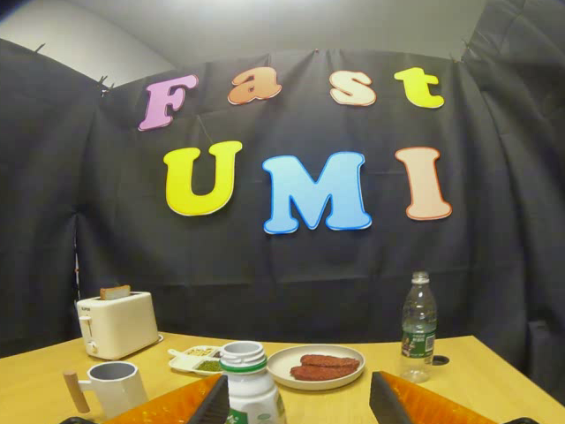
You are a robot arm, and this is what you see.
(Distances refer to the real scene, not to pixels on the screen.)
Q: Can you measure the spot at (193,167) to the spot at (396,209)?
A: Somewhere around 75.3 centimetres.
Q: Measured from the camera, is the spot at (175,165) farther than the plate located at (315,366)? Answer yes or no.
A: Yes
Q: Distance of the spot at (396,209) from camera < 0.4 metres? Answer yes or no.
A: No
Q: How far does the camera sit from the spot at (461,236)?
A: Around 80.8 centimetres.
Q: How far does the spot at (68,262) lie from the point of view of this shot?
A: Looks like 104.9 centimetres.
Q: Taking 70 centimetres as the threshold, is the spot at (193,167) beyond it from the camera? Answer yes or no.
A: Yes
